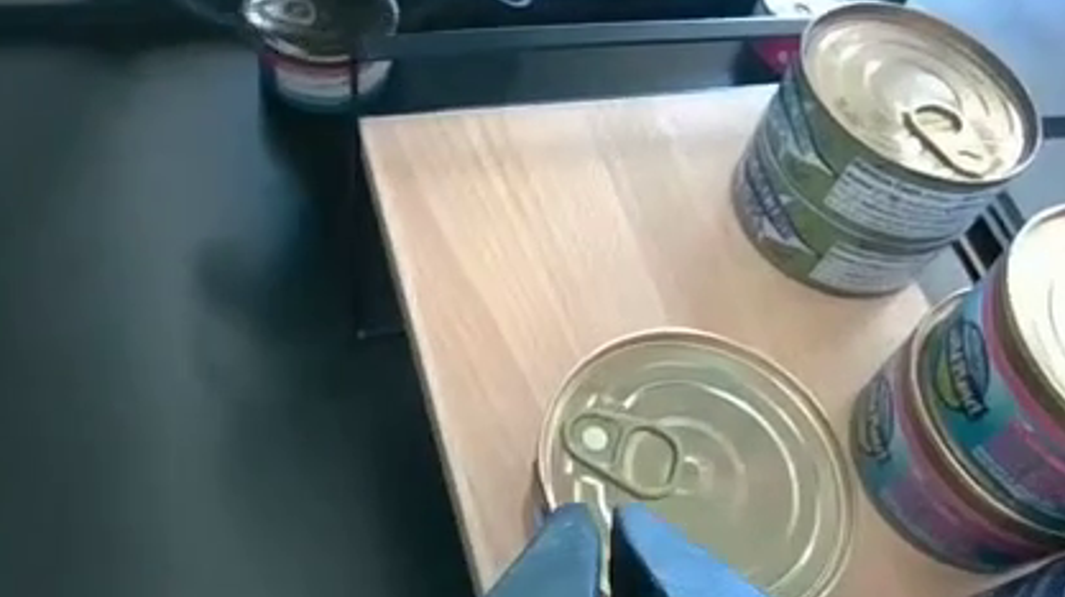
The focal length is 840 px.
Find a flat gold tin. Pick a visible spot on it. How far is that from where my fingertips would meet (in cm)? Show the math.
Where the fingertips would meet: at (620, 551), depth ≈ 10.9 cm
Flat gold tin: at (701, 470), depth ≈ 22.6 cm
Ahead = object depth - fingertip depth = 22.6 - 10.9 = 11.7 cm
Right of the fingertips ≈ 3.3 cm
Down from the fingertips ≈ -0.2 cm
Distance = sqrt(ahead^2 + right^2 + down^2) = sqrt(11.7^2 + 3.3^2 + (-0.2)^2) = 12.2 cm
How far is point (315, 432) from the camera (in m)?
0.401
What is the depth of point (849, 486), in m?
0.232
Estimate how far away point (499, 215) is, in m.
0.308
